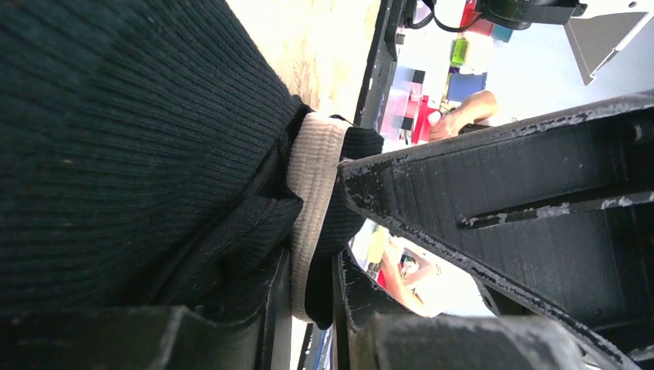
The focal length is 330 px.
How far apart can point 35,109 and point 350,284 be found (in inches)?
2.90

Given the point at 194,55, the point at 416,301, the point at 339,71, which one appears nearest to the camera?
the point at 194,55

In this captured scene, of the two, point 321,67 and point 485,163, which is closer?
point 485,163

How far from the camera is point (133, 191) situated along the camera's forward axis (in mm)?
65

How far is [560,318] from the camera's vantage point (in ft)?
0.29

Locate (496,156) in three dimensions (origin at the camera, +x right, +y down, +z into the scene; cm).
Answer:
(4.5, -0.8, 9.0)

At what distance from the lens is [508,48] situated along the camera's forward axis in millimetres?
2451

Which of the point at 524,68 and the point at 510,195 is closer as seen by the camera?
the point at 510,195

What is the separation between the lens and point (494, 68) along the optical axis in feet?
8.11

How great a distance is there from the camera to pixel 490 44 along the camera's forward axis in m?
2.48

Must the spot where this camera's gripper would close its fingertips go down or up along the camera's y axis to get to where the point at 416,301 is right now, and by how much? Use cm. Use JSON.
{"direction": "down", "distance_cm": 33.6}

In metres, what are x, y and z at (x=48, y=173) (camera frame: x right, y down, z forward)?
(-0.043, -0.002, 0.050)

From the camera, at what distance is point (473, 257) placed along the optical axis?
0.306ft

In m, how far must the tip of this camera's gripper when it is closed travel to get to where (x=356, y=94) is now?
0.15

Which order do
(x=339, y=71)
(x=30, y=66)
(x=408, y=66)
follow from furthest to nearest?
(x=408, y=66)
(x=339, y=71)
(x=30, y=66)

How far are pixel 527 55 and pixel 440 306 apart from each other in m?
2.16

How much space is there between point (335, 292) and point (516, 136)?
0.06 m

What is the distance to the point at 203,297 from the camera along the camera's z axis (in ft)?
0.32

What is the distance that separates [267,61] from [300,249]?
0.211 ft

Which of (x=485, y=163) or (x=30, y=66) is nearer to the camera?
(x=30, y=66)

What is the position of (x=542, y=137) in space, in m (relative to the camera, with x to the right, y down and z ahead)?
(0.057, -0.013, 0.089)

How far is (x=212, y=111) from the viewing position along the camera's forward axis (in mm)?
82

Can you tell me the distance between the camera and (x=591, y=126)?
0.287ft

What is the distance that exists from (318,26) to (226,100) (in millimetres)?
80

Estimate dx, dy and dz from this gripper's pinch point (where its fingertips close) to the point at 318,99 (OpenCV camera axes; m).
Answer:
(0.001, -0.070, 0.024)

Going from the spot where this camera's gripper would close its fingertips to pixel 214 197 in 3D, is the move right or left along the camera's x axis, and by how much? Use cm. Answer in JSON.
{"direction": "left", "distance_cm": 2.5}
